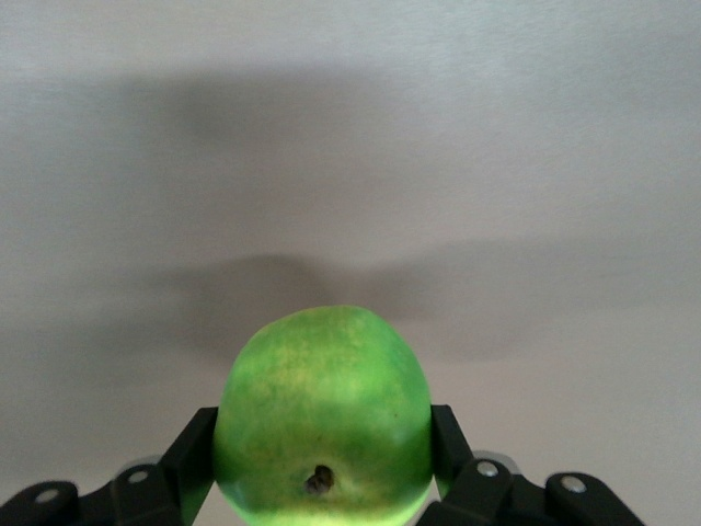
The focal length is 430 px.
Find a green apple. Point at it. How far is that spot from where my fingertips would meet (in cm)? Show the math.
Where the fingertips would meet: pixel (325, 419), depth ≈ 16.4 cm
Green apple: pixel (322, 443), depth ≈ 12.3 cm
Forward = object depth − fingertip depth = 12.3 − 16.4 = -4.1 cm
Right of the fingertips ≈ 0.2 cm
Down from the fingertips ≈ -0.8 cm
Distance = √(forward² + right² + down²) = √((-4.1)² + 0.2² + (-0.8)²) = 4.2 cm
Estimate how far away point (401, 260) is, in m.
0.228
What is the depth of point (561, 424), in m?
0.281
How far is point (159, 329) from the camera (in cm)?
24.3
